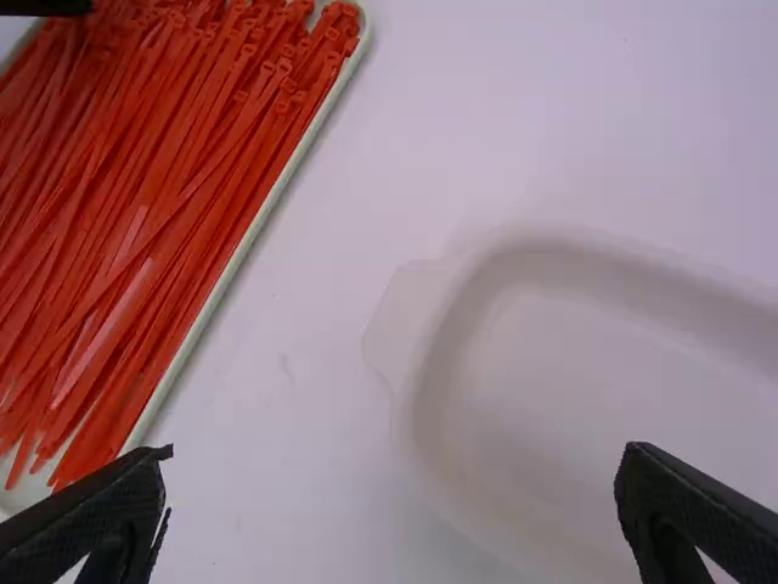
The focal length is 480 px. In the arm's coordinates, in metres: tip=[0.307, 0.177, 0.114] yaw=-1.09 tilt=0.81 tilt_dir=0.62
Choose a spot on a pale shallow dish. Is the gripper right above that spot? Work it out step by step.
Pale shallow dish: pixel (571, 365)
Where the gripper would land: (435, 471)
Offset right in the picture ≈ 0.068 m
Offset up in the picture ≈ 0.050 m
Picture right, in the arm's axes = (cos(yaw), sin(yaw)) = (cos(-1.09), sin(-1.09)) = (0.462, -0.887)
Picture up, in the arm's axes = (-sin(yaw), cos(yaw)) = (0.887, 0.462)
Move = offset right × picture right + offset up × picture up = 0.068 × (0.462, -0.887) + 0.050 × (0.887, 0.462) = (0.076, -0.037) m
Goal = tip + move = (0.307, 0.177) + (0.076, -0.037) = (0.383, 0.140) m
Length of the move = √(0.076² + (-0.037)²) = 0.085 m
Lined up (within 0.02 m)? 0.085 ≥ 0.02, so no
